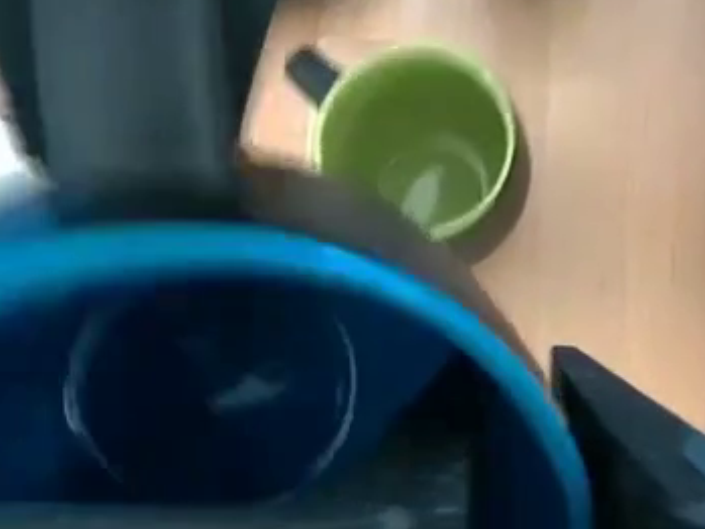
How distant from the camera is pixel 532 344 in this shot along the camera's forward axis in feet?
1.186

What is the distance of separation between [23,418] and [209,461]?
3.9 cm

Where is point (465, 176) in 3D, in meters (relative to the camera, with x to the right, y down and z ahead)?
(0.063, -0.048, 0.354)

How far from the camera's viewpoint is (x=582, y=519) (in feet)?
0.252

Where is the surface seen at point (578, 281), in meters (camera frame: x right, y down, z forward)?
(0.130, 0.010, 0.362)

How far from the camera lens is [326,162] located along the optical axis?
316mm

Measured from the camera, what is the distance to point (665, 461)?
63 mm

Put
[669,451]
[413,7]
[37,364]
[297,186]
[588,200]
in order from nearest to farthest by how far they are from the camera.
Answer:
[669,451] < [297,186] < [37,364] < [588,200] < [413,7]

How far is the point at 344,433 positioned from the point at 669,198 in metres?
0.286

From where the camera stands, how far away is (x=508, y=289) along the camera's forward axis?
0.369m

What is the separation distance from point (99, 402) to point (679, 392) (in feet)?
0.997

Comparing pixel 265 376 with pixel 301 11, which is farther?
pixel 301 11

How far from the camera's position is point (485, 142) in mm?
328

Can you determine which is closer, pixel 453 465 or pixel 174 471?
pixel 453 465

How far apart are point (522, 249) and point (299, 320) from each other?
9.89 inches

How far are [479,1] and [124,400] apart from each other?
0.346m

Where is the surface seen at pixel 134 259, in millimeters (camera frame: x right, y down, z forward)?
(-22, -1, 73)

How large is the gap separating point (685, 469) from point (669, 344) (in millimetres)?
320

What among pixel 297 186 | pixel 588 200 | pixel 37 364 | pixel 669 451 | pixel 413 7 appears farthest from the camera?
pixel 413 7

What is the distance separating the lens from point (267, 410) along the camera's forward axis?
0.156 meters

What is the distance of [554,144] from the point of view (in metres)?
0.379

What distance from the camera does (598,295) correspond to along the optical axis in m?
0.358

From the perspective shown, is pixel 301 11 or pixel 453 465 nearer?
pixel 453 465
